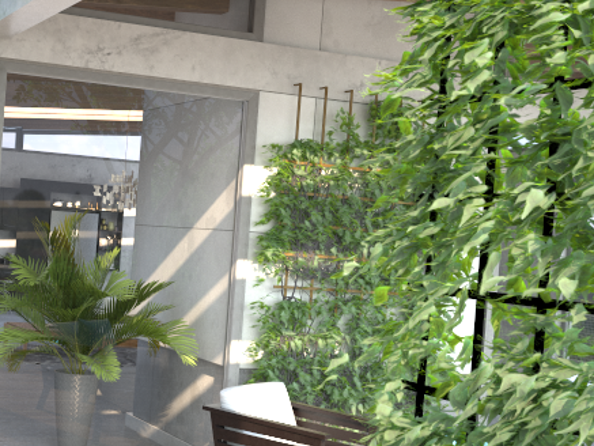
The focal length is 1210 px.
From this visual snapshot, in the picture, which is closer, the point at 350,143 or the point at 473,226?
the point at 473,226

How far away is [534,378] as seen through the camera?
225 cm

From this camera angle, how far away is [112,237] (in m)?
7.84

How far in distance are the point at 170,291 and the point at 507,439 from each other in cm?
590

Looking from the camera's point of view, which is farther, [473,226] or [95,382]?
[95,382]

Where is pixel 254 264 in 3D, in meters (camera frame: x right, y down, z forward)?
(-0.29, 0.29, 8.29)

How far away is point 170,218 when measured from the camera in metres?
8.03

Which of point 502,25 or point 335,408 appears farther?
point 335,408

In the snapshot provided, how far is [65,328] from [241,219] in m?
1.41

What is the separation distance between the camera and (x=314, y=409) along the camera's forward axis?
24.4 ft

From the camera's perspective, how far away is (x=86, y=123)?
25.4 feet

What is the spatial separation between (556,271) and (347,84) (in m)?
6.37

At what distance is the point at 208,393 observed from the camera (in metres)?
8.17

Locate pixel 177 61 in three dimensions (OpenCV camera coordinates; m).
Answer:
(-0.79, -1.06, 7.97)

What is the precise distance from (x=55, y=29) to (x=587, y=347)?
19.3ft

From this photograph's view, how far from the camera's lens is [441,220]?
8.89 ft

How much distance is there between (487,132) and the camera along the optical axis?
253cm

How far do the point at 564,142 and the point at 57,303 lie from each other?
578cm

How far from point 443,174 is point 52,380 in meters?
5.50

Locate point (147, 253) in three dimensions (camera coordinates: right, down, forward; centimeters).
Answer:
(-99, 20, 795)

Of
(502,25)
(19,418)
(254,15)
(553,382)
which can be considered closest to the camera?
(553,382)

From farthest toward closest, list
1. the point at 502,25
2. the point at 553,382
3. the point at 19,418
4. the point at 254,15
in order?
the point at 254,15
the point at 19,418
the point at 502,25
the point at 553,382

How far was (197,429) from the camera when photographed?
321 inches
